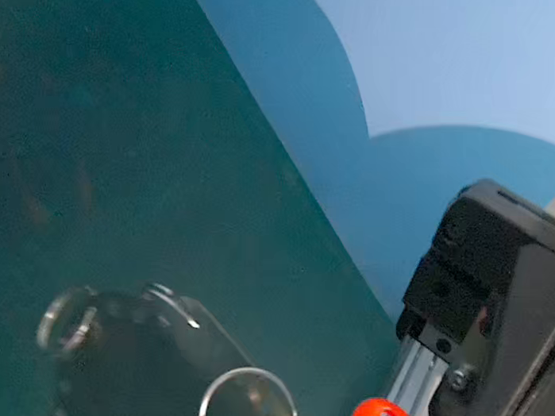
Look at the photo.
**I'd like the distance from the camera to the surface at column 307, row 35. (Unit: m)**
approx. 0.671 m

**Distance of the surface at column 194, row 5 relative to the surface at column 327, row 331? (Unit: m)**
approx. 0.374 m

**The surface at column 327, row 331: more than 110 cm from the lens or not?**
no

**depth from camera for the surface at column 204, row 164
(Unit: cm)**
approx. 55.6 cm

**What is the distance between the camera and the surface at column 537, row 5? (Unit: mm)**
approx. 562 mm

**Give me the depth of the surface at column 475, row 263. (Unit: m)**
approx. 0.165 m

